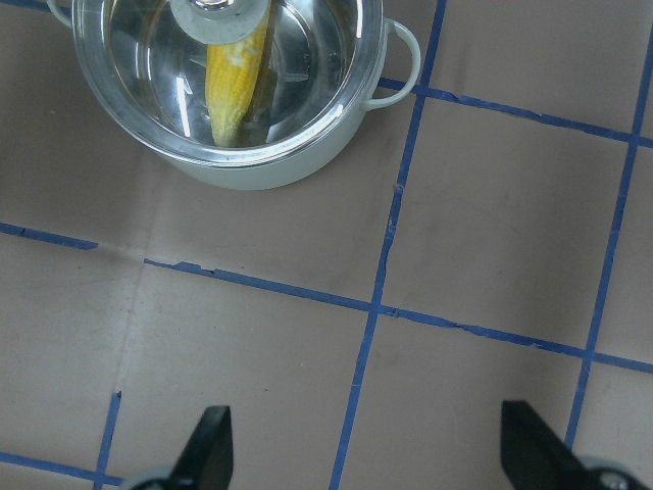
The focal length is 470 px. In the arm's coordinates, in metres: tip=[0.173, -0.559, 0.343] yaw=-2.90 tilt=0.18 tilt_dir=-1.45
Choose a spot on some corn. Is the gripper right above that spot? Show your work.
Corn: pixel (232, 63)
Spot straight below the gripper: (335, 319)
Offset right in the picture ≈ -0.087 m
Offset up in the picture ≈ 0.229 m
Picture right, in the arm's axes = (cos(yaw), sin(yaw)) = (cos(-2.90), sin(-2.90)) = (-0.971, -0.239)
Picture up, in the arm's axes = (-sin(yaw), cos(yaw)) = (0.239, -0.971)
Move = offset right · picture right + offset up · picture up = -0.087 · (-0.971, -0.239) + 0.229 · (0.239, -0.971) = (0.139, -0.202) m
Goal = tip + move = (0.173, -0.559) + (0.139, -0.202) = (0.312, -0.761) m
Length of the move = √(0.139² + (-0.202)²) = 0.245 m
Lined up (within 0.02 m)? 0.245 ≥ 0.02, so no
